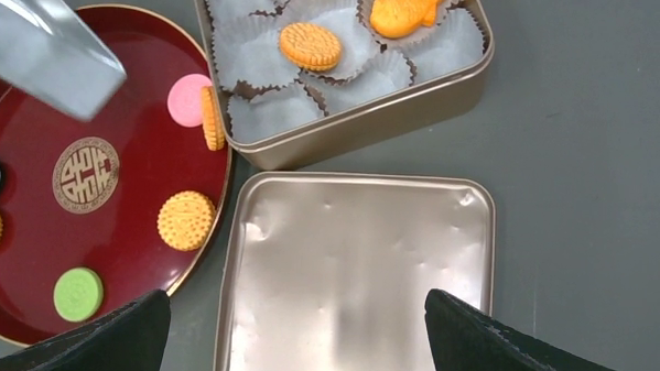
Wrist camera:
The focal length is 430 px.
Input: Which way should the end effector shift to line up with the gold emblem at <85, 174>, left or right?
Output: Left
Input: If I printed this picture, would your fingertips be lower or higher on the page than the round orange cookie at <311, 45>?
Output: Lower
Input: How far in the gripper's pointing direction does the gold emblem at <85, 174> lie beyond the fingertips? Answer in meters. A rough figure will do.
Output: 0.21 meters
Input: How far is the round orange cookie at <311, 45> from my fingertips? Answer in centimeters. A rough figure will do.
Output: 25 centimeters
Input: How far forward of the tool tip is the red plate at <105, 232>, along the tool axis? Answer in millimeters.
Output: 163 millimeters
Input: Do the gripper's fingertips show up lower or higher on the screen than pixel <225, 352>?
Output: Higher
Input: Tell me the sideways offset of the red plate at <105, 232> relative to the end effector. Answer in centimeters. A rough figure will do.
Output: Left 17 centimeters
